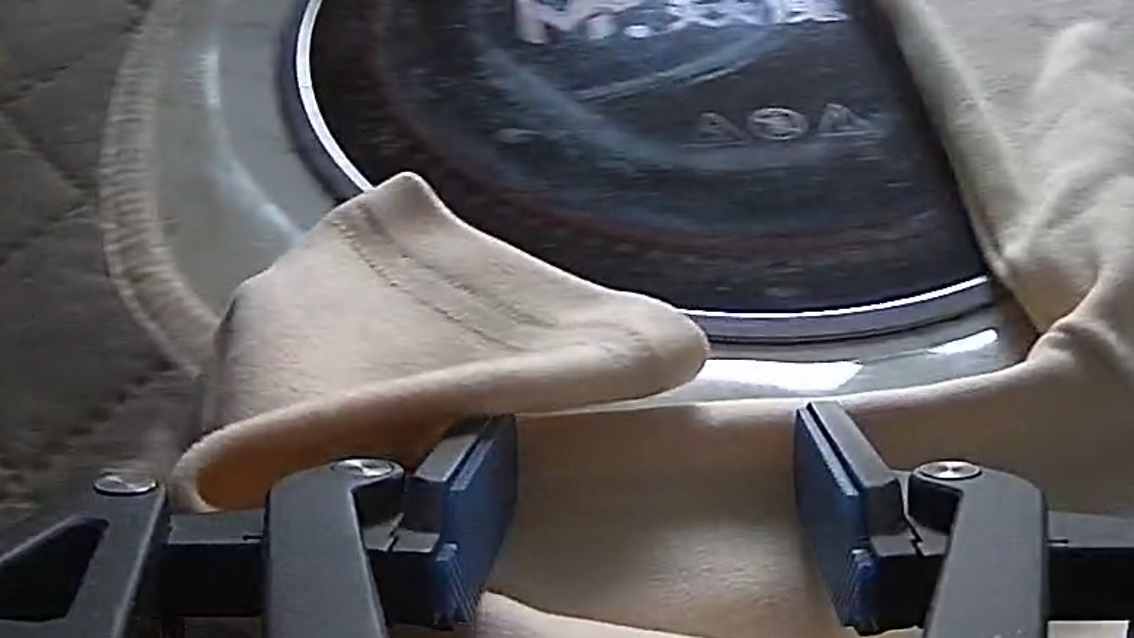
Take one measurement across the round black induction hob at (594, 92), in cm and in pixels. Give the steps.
True span ≈ 15.6 cm
Opposite edges: (294, 110), (905, 75)
Span in the image = √((905 − 294)² + (110 − 75)²) = 612 px
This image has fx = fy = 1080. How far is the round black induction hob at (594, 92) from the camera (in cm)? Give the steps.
Distance = focal length × true span ÷ span in the image = 1080 × 15.6 ÷ 612 = 27.5 cm
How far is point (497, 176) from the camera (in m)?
0.243
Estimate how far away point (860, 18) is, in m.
0.298
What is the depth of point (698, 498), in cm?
16.0
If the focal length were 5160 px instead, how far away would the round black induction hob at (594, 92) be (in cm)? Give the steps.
Distance = focal length × true span ÷ span in the image = 5160 × 15.6 ÷ 612 = 131.5 cm
